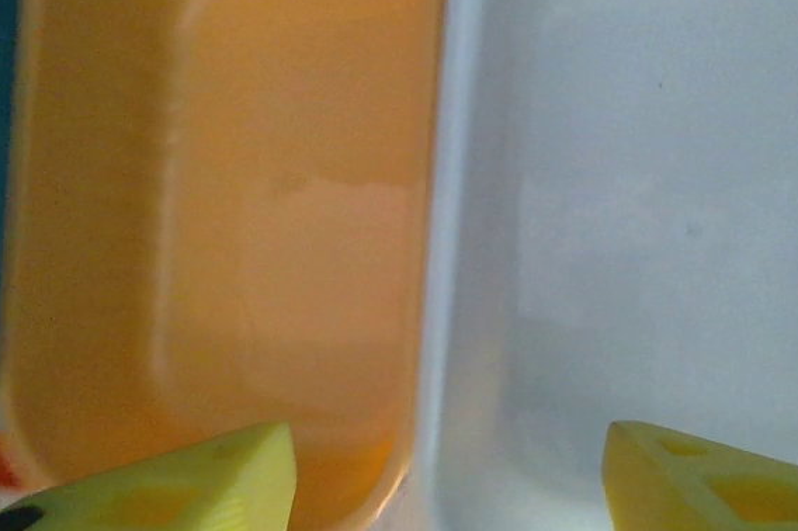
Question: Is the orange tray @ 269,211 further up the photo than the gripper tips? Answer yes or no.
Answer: Yes.

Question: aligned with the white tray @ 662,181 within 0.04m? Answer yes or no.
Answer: No.

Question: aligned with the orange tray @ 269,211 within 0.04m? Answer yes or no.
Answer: No.

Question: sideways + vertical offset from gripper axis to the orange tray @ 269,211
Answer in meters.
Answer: Left 0.077m, down 0.022m.

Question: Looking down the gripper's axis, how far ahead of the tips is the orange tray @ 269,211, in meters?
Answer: About 0.157m.

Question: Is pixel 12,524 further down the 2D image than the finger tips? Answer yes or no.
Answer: Yes.

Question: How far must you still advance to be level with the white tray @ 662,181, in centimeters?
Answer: About 12.3cm.

